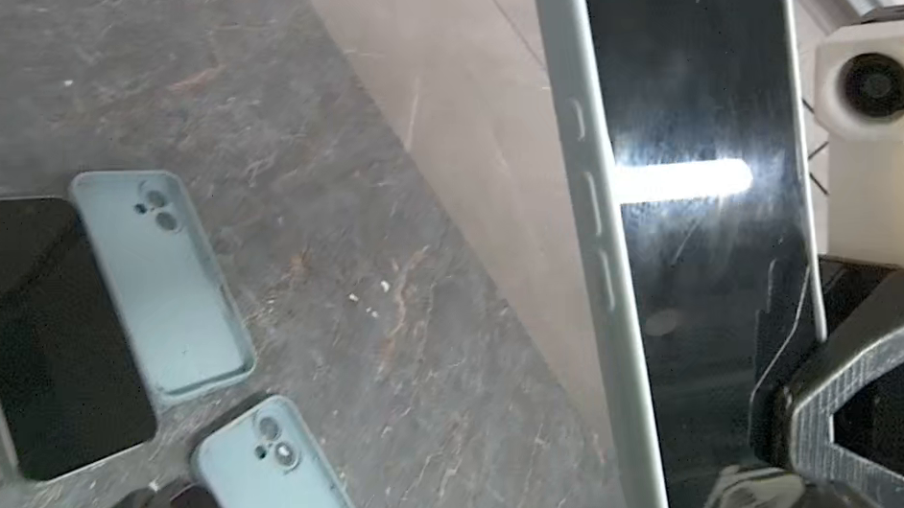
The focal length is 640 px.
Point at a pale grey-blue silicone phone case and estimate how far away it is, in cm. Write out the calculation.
Location: (150, 244)
Edge pixels: (121, 172), (209, 390)
Size in the image = sqrt((209 - 121)**2 + (390 - 172)**2) = 235 px
Real size ~ 15.1 cm
Distance = focal length * real size / size in the image = 640 * 15.1 / 235 = 41.1 cm
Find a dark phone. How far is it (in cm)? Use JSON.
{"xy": [15, 244], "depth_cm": 34.9}
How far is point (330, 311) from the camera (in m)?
0.517
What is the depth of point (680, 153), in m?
0.129
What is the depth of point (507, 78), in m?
0.788
